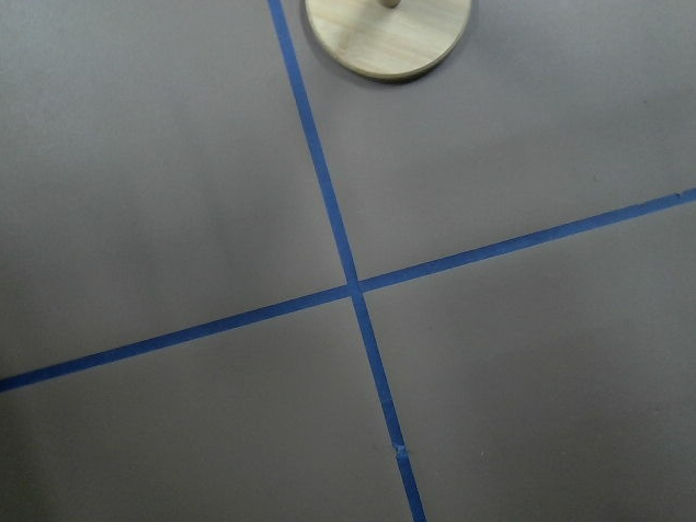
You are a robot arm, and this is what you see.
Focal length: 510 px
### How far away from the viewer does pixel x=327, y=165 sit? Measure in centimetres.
40.2 centimetres

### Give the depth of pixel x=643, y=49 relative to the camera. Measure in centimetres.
40.1 centimetres

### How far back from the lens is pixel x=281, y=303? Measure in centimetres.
40.4 centimetres

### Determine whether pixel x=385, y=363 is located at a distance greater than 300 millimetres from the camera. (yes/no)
yes

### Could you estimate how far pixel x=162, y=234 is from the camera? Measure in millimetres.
403 millimetres

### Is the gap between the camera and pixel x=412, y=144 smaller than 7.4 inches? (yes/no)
no

